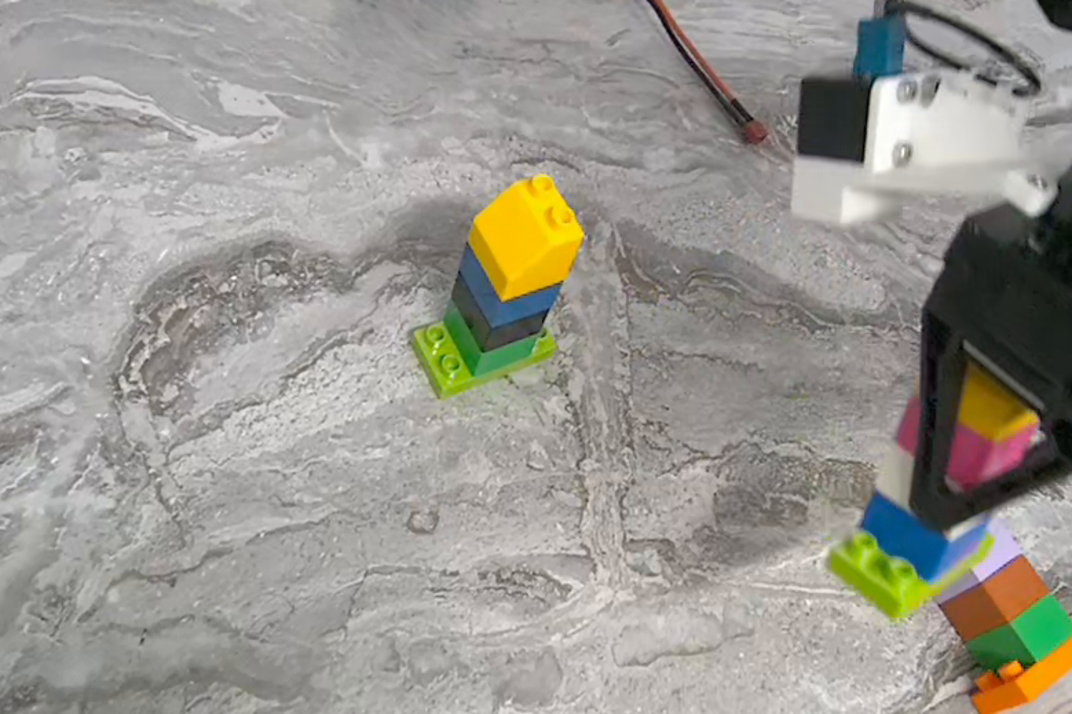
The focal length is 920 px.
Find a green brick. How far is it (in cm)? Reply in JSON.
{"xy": [1045, 626], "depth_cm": 41.0}
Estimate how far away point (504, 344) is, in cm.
41.7
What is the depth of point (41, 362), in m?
0.39
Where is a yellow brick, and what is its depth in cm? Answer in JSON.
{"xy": [522, 230], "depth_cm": 36.9}
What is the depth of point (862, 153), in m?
0.29
